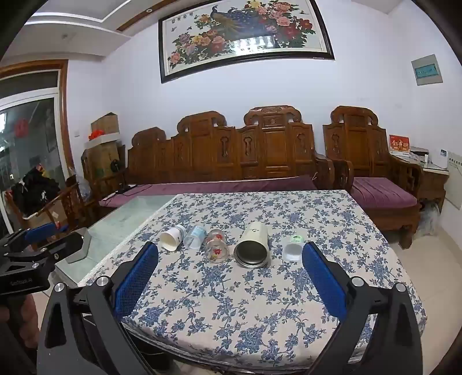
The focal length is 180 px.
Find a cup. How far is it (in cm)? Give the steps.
Pixel: (170, 238)
Opposite edges: (164, 231), (181, 242)
Size in pixels = sqrt((181 - 164)^2 + (242 - 231)^2) = 20 px
Real size ≈ 6.6 cm
Distance = focal length * real size / size in pixels = 180 * 6.6 / 20 = 59.4 cm
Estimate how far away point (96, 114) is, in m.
1.850
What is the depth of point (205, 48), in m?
1.358
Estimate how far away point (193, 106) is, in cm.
164.1
